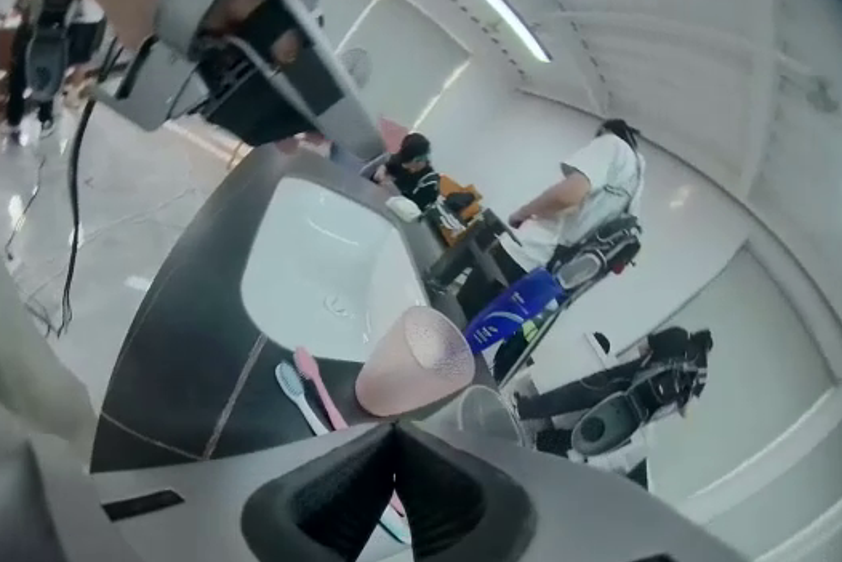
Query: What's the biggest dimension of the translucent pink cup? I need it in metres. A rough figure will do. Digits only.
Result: 0.11
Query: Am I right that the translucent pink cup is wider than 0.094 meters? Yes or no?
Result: No
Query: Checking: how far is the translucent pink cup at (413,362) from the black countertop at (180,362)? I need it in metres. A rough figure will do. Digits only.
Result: 0.18
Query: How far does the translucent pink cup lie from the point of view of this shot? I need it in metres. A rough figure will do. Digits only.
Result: 0.17
